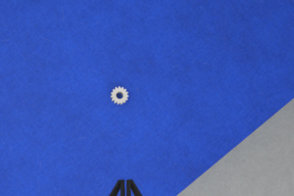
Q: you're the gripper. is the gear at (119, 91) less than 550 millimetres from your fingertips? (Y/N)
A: Y.
